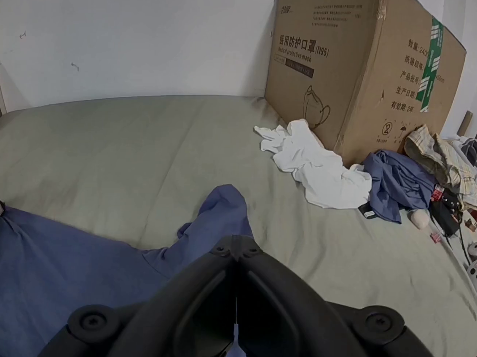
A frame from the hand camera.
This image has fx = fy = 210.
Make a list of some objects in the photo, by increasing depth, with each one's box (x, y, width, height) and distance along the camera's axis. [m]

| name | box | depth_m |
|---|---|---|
| white cloth | [254, 120, 118, 89] | 0.406 |
| dark blue cloth | [363, 150, 73, 74] | 0.442 |

